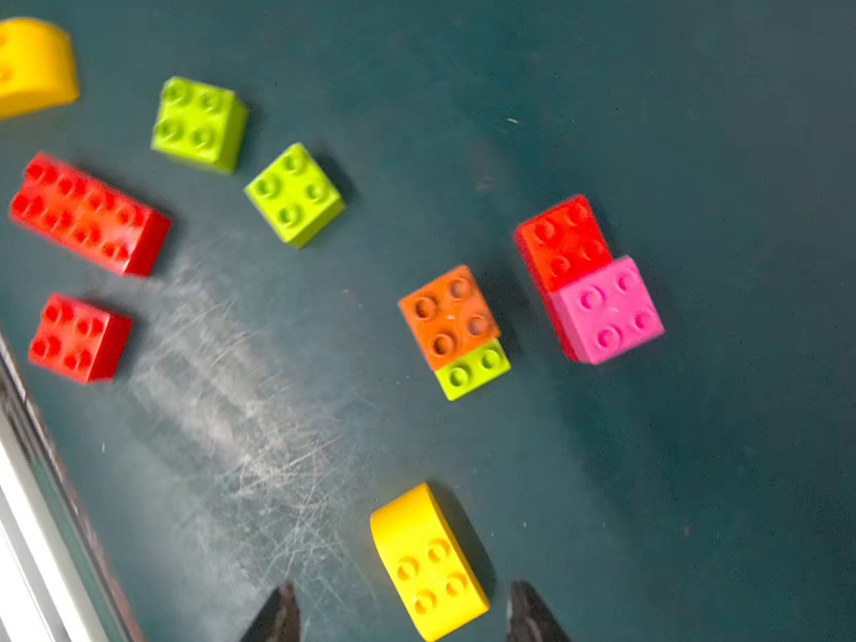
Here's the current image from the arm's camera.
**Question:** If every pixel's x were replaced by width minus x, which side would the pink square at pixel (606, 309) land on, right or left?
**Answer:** left

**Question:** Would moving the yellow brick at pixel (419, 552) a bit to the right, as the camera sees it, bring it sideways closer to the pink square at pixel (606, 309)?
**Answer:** yes

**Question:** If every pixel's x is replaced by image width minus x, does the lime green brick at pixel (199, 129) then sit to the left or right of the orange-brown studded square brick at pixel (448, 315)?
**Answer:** right

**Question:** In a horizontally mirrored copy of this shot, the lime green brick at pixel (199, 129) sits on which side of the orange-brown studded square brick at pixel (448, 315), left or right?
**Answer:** right

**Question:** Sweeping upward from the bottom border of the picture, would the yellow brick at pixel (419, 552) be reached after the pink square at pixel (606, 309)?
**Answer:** no

